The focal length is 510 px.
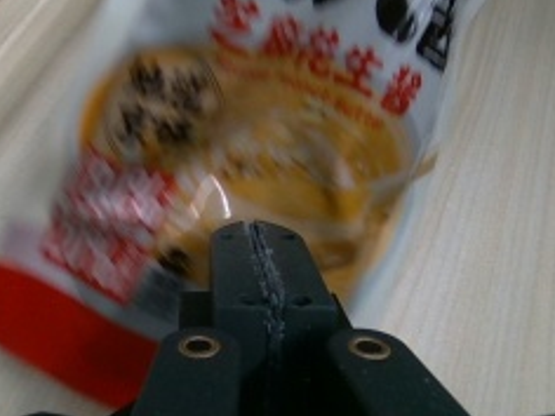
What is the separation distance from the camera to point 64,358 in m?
0.101

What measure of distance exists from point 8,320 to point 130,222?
4.9 centimetres

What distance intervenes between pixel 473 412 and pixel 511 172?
0.090 metres

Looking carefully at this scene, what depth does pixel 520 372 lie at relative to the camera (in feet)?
0.537

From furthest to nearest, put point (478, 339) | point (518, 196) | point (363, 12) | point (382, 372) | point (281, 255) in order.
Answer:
point (518, 196)
point (478, 339)
point (363, 12)
point (281, 255)
point (382, 372)

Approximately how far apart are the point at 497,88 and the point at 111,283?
18.3cm

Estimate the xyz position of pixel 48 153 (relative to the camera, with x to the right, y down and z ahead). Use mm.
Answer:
(-68, -16, 144)

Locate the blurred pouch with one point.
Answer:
(262, 102)

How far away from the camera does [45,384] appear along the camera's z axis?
11.8 centimetres

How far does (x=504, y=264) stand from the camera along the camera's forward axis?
180mm

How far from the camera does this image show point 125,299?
3.67 inches

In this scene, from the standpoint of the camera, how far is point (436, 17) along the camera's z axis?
10.2cm

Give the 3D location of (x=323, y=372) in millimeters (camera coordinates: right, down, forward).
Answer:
(6, 22, 68)

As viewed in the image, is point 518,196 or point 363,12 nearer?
point 363,12

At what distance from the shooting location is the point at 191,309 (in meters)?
0.080

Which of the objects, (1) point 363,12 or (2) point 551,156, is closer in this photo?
(1) point 363,12

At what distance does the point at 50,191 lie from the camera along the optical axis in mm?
140

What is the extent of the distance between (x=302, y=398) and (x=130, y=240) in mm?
41
